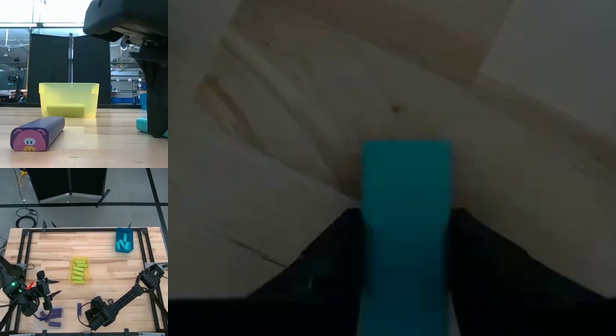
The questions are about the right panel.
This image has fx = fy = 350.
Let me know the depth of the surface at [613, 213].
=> 10.6 cm
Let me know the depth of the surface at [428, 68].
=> 10.4 cm
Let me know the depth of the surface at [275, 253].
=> 10.6 cm
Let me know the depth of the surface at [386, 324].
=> 9.4 cm
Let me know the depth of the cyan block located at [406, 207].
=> 9.4 cm
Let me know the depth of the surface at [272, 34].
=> 10.3 cm
